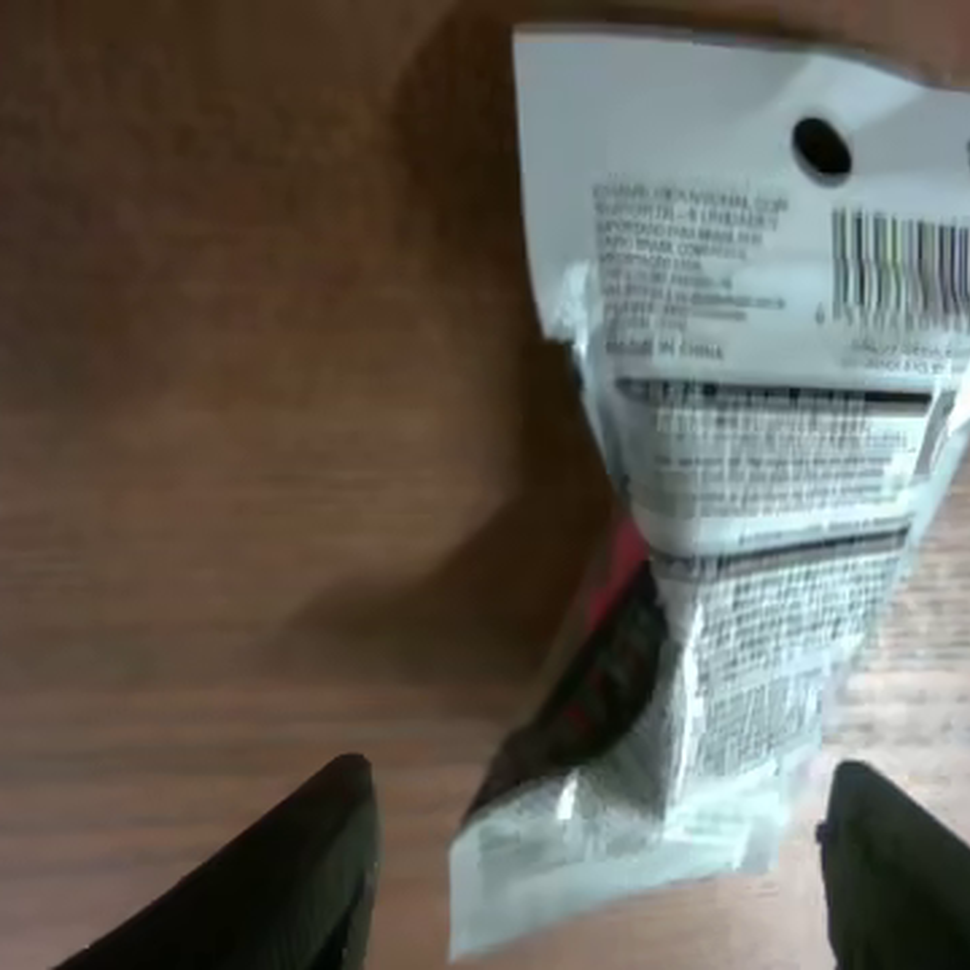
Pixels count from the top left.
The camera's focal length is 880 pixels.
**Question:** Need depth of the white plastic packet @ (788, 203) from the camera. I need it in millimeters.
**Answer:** 103mm

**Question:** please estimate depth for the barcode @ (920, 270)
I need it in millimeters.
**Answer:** 106mm

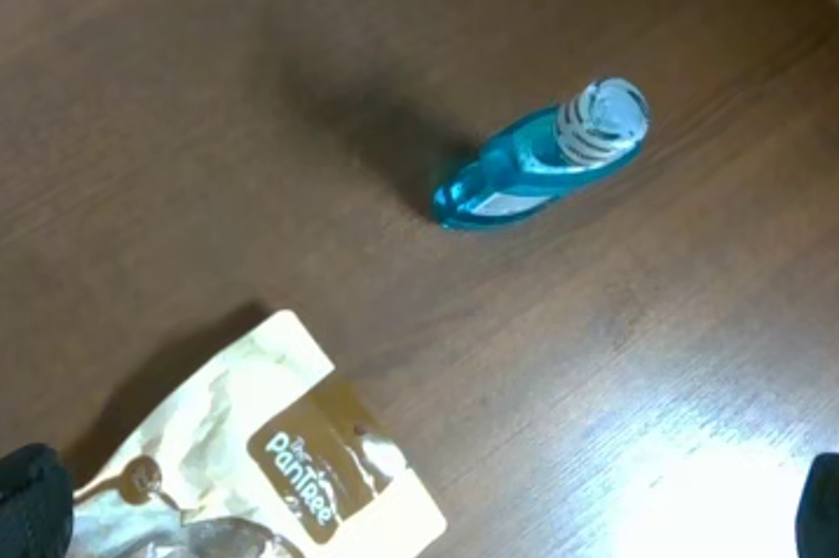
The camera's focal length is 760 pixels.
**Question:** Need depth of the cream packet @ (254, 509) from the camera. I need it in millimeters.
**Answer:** 384mm

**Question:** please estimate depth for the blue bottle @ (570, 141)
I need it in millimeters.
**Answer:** 330mm

